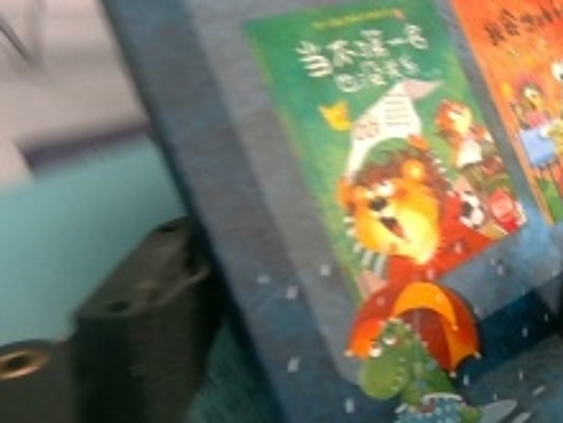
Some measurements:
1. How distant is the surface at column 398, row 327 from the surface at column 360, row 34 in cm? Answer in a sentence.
My estimate is 6 cm.
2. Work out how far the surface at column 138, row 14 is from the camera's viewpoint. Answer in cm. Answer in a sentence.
It's roughly 11 cm from the lens.
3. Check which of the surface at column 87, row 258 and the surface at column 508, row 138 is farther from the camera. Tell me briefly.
Farther: the surface at column 87, row 258
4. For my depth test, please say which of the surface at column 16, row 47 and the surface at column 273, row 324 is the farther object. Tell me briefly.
The surface at column 16, row 47, by depth.
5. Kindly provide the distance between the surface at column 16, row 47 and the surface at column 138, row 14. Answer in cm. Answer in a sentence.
The distance is about 21 cm.
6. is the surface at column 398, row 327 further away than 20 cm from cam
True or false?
false
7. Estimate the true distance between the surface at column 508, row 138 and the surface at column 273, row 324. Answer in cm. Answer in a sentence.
I'd say 7 cm.
